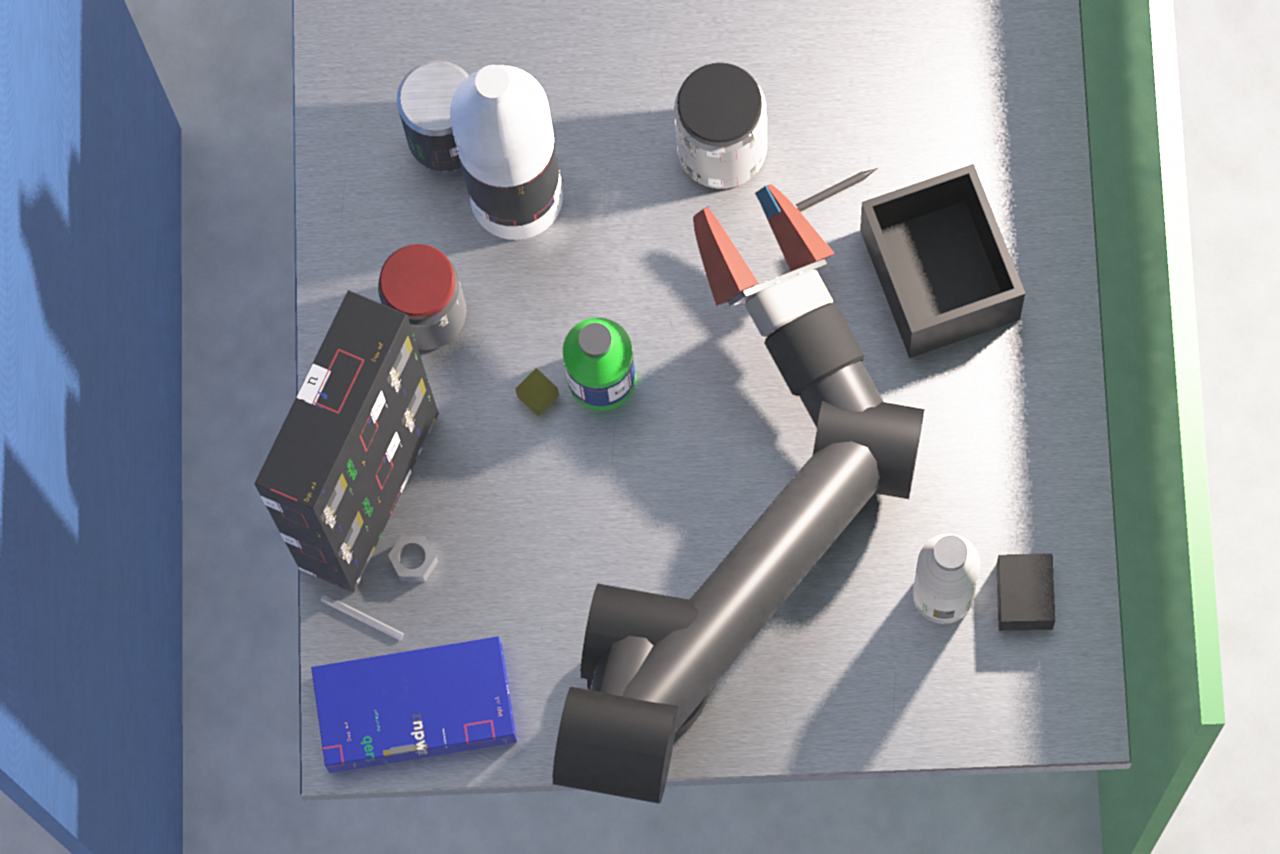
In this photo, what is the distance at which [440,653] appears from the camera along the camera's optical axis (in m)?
3.546

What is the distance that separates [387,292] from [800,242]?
0.380m

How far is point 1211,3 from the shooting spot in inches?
180.20

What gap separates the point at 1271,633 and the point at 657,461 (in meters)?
1.040

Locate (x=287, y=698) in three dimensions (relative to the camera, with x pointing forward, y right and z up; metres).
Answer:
(4.399, -0.397, -0.305)

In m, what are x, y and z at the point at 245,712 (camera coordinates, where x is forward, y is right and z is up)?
(4.396, -0.444, -0.321)

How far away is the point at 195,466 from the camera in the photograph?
14.677 feet

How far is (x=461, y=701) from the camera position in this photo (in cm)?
353.4

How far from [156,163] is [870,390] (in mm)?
1162

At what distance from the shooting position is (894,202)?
3.608 metres

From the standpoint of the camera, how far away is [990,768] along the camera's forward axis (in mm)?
3541

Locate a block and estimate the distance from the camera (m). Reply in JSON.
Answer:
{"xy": [537, 392], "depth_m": 3.619}

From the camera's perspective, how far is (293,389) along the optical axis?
14.743ft

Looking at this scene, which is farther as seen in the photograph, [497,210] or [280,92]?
[280,92]

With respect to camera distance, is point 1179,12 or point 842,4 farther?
point 1179,12

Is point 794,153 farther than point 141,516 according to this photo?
No

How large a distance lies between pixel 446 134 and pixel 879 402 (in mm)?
473

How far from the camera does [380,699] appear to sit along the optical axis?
3.537 metres

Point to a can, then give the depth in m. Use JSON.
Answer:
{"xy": [430, 113], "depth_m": 3.607}
